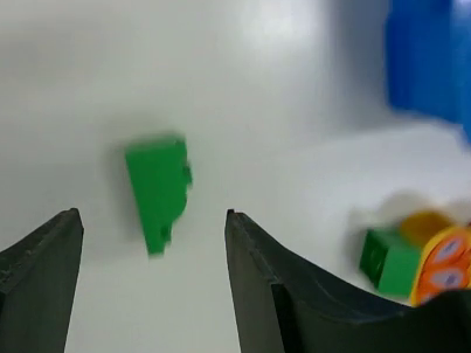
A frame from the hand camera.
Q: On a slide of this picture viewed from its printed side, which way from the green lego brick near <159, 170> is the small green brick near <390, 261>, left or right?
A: right
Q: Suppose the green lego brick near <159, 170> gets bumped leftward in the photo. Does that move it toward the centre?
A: no
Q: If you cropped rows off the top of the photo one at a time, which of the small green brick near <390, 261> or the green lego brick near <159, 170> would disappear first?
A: the green lego brick
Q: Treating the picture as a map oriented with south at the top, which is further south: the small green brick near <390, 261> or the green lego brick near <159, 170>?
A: the green lego brick
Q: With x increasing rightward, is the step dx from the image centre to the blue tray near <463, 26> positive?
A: yes
